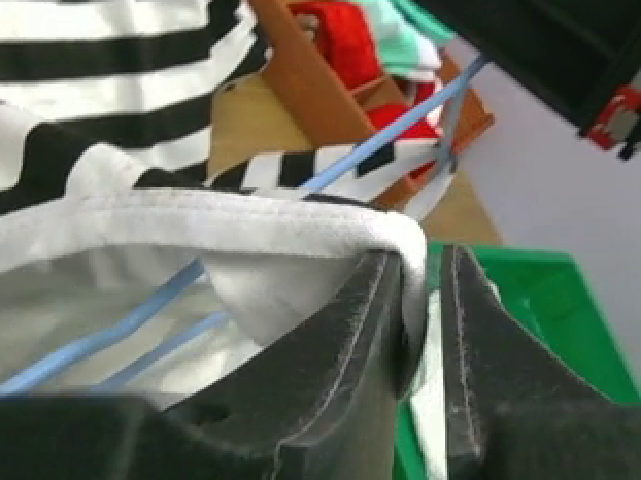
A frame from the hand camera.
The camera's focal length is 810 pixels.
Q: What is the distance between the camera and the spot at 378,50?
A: 68.1 centimeters
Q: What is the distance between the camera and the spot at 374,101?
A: 68.4 centimeters
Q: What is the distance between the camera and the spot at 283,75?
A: 62.1 centimeters
